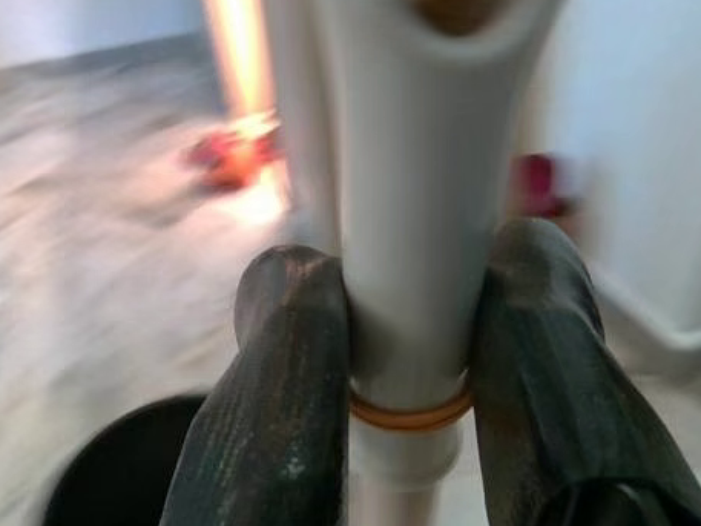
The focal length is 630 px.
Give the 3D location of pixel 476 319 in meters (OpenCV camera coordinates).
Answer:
(0.018, 0.008, 0.090)

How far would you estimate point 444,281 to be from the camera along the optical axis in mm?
81

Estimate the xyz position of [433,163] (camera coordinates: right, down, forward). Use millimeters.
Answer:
(9, -11, 69)

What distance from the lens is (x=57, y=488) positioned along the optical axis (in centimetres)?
63.8

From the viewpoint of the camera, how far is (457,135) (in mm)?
68

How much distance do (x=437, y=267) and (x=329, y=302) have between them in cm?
1.5

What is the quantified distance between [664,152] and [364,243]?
3.085 ft

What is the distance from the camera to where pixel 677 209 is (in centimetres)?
89.5

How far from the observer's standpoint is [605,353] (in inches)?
2.91

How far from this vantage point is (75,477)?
65.7 cm

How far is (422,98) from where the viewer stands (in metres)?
0.065

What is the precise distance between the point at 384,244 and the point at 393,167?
0.038 ft

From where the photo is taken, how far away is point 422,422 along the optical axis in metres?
0.097

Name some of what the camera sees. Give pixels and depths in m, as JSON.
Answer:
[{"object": "broom handle", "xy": [407, 155], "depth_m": 0.069}]
